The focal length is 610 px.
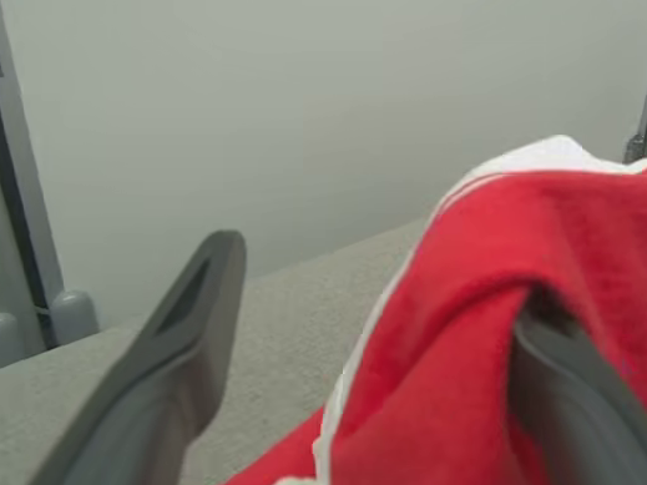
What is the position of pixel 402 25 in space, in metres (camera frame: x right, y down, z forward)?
(0.095, -0.265, 0.730)

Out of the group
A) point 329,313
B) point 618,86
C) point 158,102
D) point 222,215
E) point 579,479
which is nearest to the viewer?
point 579,479

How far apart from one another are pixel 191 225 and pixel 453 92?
15.47 inches

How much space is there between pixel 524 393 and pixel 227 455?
0.238 meters

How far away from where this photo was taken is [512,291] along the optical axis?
0.084 meters

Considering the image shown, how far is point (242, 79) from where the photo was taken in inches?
25.88

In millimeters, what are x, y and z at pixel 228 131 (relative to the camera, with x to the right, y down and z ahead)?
(-103, -122, 677)

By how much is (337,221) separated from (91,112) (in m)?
0.337

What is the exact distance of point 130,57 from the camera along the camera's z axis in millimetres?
591

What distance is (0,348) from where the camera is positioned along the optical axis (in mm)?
642

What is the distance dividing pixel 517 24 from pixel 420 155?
234 mm

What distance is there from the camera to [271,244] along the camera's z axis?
77.5 cm

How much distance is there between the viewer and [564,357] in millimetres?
76

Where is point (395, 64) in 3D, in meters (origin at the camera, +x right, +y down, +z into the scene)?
(0.090, -0.223, 0.752)

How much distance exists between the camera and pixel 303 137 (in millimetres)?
732

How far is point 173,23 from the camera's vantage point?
596 millimetres

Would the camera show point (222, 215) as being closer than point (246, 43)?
No

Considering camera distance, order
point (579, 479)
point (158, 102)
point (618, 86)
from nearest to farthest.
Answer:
point (579, 479) < point (158, 102) < point (618, 86)

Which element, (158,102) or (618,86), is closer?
(158,102)

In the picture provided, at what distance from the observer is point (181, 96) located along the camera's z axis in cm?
63.3

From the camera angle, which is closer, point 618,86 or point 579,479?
point 579,479

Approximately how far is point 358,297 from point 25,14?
38.0cm

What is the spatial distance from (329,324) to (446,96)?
528 millimetres
